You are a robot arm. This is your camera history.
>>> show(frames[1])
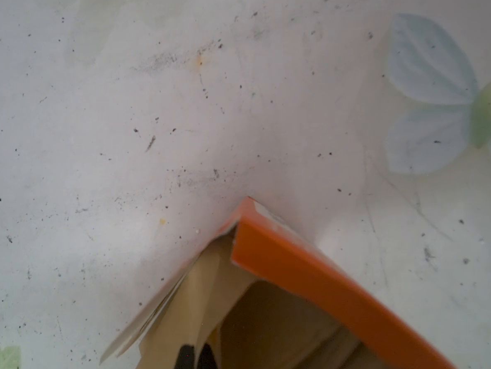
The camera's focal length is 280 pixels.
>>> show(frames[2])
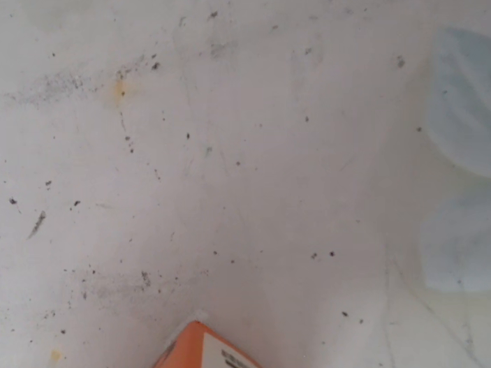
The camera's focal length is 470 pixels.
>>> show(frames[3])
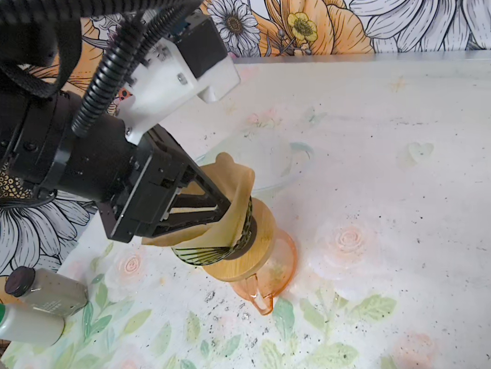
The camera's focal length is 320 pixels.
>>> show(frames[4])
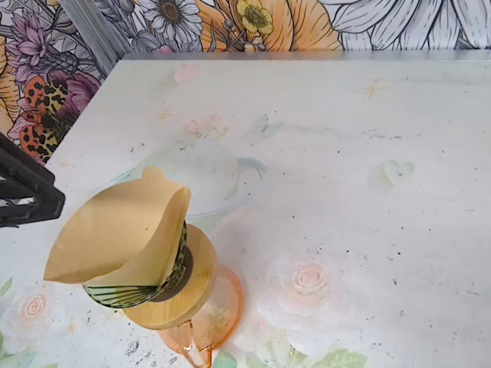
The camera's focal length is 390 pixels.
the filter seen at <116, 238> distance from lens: 0.321 m.
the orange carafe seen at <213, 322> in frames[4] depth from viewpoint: 0.379 m.
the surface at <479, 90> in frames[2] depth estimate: 0.189 m.
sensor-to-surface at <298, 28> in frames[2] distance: 0.193 m.
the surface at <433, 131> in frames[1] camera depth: 0.176 m.
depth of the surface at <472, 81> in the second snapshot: 0.190 m.
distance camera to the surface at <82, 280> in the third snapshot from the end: 0.174 m.
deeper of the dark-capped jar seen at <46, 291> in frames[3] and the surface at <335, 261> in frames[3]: The dark-capped jar seen at <46, 291> in frames[3].
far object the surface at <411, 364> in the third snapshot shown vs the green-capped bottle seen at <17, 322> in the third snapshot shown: The green-capped bottle seen at <17, 322> in the third snapshot shown.
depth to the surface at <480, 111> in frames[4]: 0.467 m.
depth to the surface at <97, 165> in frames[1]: 0.185 m.
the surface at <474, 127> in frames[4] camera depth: 0.455 m.
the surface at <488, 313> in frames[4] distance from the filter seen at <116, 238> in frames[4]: 0.331 m.
